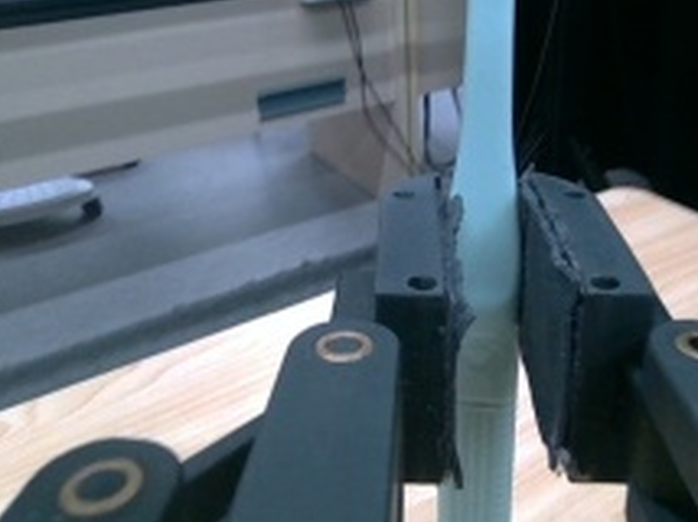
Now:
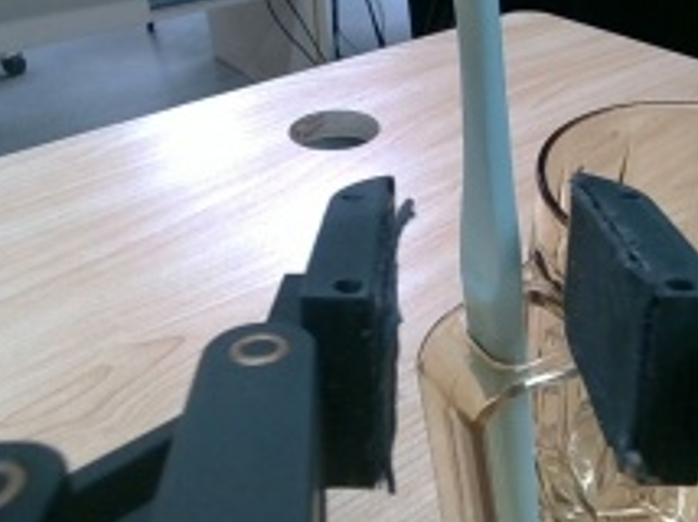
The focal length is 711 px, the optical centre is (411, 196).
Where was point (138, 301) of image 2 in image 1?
hidden
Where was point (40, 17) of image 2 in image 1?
[165, 130]
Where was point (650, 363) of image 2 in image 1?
on the gripper
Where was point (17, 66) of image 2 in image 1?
[135, 163]
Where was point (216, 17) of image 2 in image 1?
[315, 117]
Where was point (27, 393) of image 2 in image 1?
out of view
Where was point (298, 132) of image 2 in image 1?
hidden
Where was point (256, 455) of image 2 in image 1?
on the gripper
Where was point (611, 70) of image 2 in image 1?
out of view
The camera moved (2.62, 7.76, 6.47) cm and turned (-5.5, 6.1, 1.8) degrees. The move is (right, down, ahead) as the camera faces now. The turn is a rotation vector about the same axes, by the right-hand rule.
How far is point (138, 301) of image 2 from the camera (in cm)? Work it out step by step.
Same point in image 1: hidden, so can't triangulate
Depth by eye ≈ 26.7 cm
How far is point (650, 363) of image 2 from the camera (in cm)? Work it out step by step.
Same point in image 1: it moves with the camera, so can't triangulate
Depth by eye ≈ 7.4 cm
